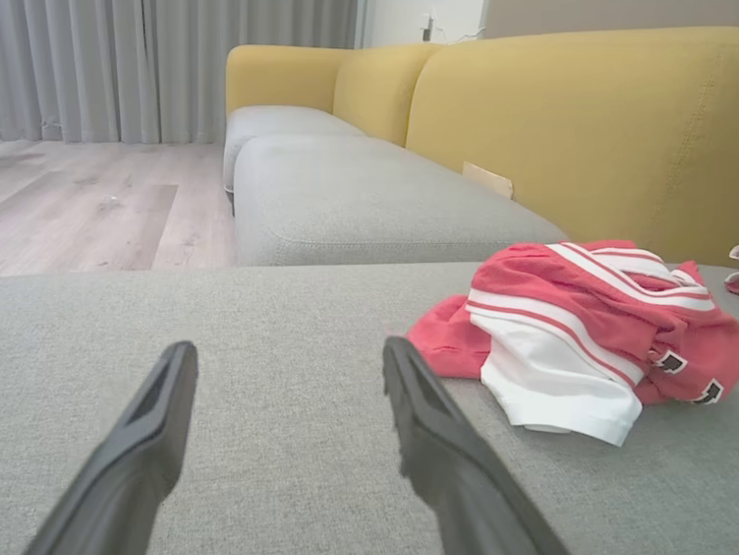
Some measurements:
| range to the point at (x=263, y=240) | 0.79m |
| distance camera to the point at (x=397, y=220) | 0.83m |
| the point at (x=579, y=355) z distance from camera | 0.32m |
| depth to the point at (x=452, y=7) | 2.20m |
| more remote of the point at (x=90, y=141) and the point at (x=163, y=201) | the point at (x=90, y=141) |
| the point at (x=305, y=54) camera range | 2.85m |
